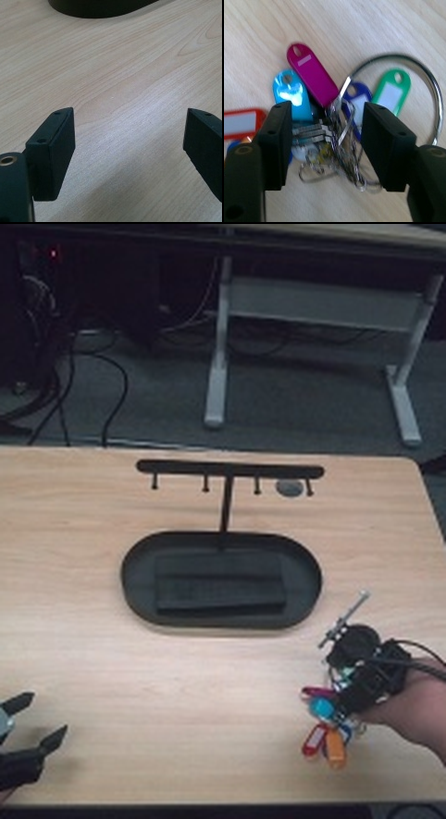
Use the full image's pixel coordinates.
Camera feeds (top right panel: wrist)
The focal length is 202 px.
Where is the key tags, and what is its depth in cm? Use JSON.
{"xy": [312, 73], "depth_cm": 12.6}
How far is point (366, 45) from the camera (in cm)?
13.6
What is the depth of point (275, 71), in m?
0.14
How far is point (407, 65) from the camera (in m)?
0.14
